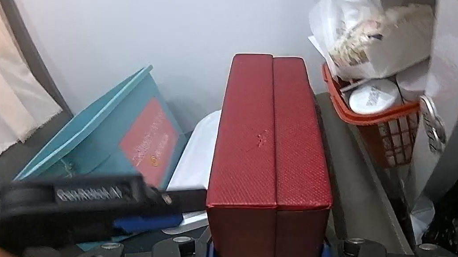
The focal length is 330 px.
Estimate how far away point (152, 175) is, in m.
0.422
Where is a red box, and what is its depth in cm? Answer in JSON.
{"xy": [268, 200], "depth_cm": 9.0}
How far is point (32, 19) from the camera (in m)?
0.543
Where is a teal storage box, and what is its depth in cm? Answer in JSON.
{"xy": [128, 130], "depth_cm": 39.9}
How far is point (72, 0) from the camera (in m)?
0.525
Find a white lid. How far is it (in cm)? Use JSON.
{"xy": [376, 96], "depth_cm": 31.5}
